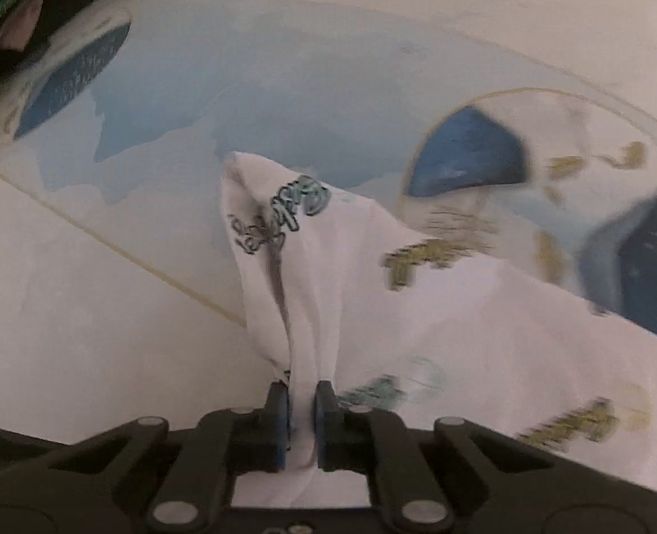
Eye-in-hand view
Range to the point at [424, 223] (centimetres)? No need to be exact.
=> 23 centimetres
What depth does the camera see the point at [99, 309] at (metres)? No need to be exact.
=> 0.24 metres
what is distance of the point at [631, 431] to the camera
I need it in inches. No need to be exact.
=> 7 inches
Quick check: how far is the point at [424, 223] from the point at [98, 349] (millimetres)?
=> 210 millimetres
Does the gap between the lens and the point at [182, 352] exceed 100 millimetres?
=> yes
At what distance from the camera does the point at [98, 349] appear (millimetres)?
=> 230 millimetres
